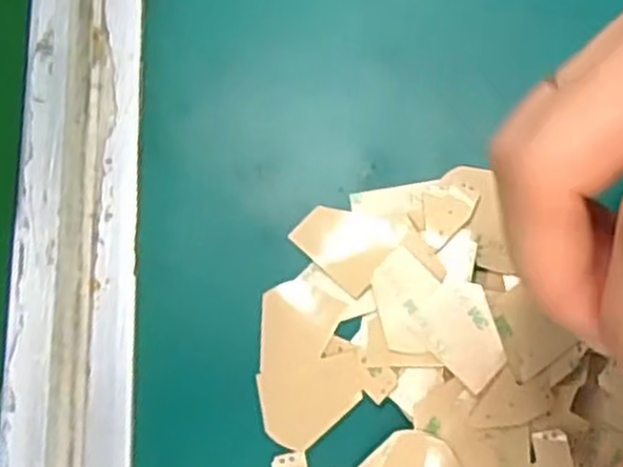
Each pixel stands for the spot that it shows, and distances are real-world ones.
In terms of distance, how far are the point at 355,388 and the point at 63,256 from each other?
99 mm

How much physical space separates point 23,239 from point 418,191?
4.88 inches

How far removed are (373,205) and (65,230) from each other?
96 millimetres

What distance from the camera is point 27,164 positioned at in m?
0.260

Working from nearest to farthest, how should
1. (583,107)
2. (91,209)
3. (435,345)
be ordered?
(583,107) → (435,345) → (91,209)

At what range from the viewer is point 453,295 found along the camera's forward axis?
0.764 ft

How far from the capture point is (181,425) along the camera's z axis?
0.240 metres

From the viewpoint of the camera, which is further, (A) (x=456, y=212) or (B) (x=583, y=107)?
(A) (x=456, y=212)

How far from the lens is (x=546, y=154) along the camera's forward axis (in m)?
0.141

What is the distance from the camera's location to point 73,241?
251 mm

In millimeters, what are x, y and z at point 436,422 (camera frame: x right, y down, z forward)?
(36, 54, 225)

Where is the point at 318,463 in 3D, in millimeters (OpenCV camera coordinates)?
(3, 66, 230)

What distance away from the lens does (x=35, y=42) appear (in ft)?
0.890

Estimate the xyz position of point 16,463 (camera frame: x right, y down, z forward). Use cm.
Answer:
(-8.3, 6.5, 23.6)

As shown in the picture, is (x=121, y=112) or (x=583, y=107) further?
(x=121, y=112)

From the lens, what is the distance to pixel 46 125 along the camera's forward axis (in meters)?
0.262

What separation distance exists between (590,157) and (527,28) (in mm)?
128

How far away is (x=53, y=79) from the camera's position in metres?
0.266

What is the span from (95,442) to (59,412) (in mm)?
14

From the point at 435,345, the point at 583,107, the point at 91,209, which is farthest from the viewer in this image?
the point at 91,209

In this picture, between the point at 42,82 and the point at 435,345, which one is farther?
the point at 42,82

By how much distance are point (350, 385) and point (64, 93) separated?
13.4 cm

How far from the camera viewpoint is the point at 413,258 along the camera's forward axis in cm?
23.8
